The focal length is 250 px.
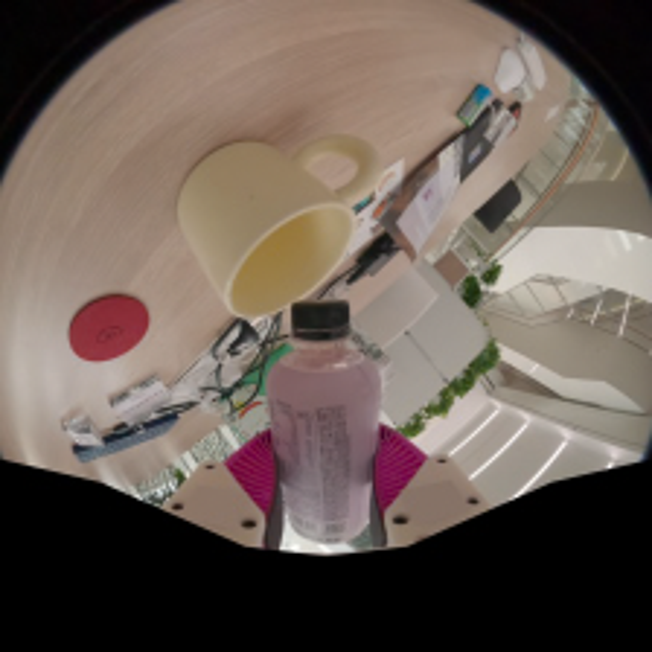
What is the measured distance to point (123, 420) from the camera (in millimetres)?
298

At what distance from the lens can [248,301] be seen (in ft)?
0.525

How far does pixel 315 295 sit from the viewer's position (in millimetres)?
468

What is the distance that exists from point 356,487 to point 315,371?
0.067 m

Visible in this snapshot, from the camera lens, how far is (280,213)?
111 mm

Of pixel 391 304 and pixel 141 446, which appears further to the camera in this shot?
pixel 391 304

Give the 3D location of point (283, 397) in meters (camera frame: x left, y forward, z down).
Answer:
(0.019, 0.105, 0.031)

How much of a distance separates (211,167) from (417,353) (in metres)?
2.647

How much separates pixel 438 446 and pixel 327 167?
6.921 m

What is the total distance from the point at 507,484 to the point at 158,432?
5989mm

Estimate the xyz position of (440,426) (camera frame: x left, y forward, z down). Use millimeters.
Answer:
(-2888, 5653, 2595)

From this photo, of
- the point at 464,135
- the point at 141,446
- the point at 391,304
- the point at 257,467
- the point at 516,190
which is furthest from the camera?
the point at 516,190

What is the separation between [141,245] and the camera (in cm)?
14.5

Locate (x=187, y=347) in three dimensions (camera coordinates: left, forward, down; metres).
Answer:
(0.190, 0.307, 0.031)

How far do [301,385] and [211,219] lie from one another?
99 mm

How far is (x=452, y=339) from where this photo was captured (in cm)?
250.2

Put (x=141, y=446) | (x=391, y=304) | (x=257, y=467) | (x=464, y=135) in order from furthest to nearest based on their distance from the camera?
(x=391, y=304)
(x=141, y=446)
(x=464, y=135)
(x=257, y=467)

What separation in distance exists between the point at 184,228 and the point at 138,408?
324mm

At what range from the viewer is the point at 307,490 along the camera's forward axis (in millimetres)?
107

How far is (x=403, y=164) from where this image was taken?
0.279 meters

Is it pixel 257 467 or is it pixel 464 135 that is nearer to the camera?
pixel 257 467

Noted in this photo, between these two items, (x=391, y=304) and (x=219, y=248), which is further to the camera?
(x=391, y=304)

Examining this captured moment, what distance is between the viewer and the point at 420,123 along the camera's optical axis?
0.710ft
